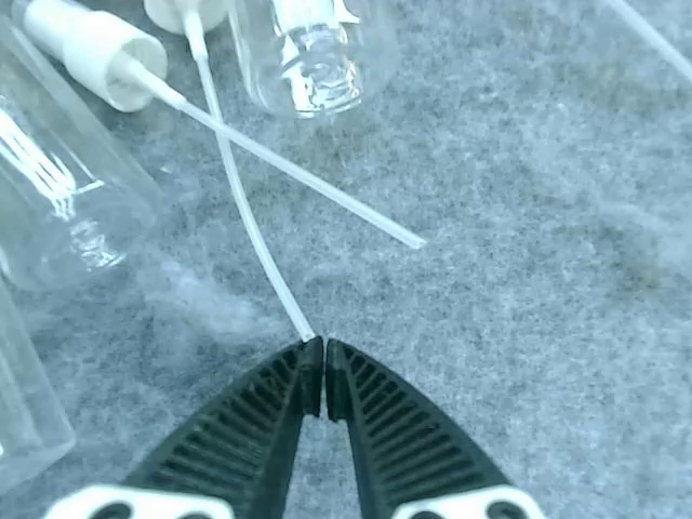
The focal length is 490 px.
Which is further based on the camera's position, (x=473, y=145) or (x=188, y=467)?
(x=473, y=145)

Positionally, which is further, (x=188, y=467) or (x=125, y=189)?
(x=125, y=189)

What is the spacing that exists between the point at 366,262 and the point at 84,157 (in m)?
0.091

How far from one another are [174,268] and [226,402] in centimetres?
5.7

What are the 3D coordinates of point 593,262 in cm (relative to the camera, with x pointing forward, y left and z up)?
(14.2, -6.8, -0.1)

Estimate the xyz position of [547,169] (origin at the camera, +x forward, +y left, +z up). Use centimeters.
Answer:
(14.6, -5.6, 2.7)

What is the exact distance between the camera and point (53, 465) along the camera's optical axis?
0.446 feet

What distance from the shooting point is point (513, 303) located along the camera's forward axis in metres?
0.140

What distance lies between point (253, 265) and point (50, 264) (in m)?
0.060

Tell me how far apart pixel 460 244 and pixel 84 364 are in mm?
114

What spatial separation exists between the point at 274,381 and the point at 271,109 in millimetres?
84

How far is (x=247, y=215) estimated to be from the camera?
14.5cm

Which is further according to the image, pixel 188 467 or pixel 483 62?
pixel 483 62

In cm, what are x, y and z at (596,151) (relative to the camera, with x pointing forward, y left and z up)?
(14.6, -7.1, 3.2)

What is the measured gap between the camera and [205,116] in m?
0.150

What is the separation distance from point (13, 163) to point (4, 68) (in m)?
0.034

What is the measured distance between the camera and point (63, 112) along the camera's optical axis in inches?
5.92

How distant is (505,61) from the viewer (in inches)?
5.95

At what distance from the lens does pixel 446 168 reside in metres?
0.147

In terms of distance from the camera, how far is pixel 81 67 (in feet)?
0.446

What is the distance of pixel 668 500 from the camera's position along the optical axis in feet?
0.434
